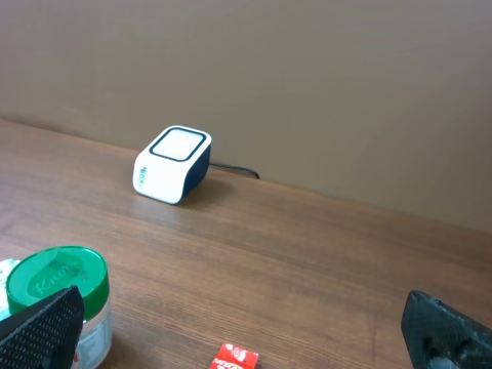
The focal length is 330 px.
- the jar at pixel (63, 267) lateral side vs the fingertips: Left
- forward gap from the fingertips along the tool axis to the jar at pixel (63, 267): 4.9 in
